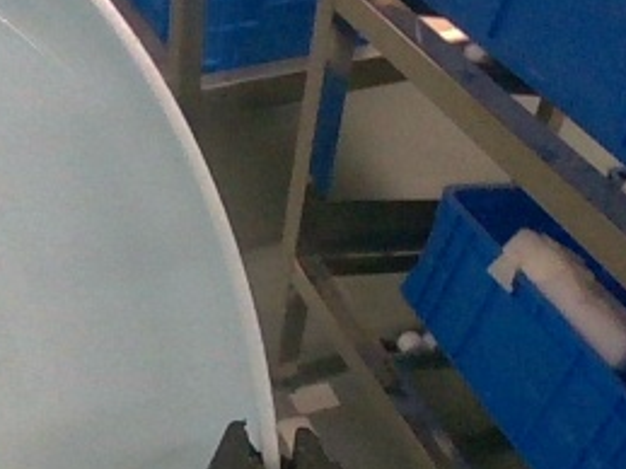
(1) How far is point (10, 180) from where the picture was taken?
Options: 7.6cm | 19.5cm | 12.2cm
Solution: 12.2cm
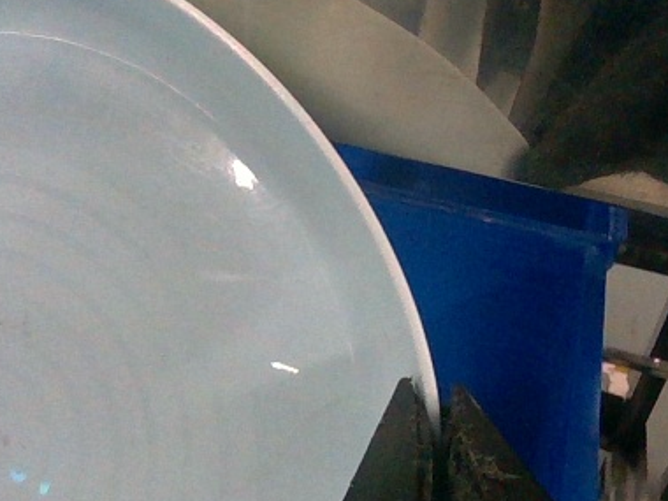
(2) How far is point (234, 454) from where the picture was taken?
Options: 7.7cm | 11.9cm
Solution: 11.9cm
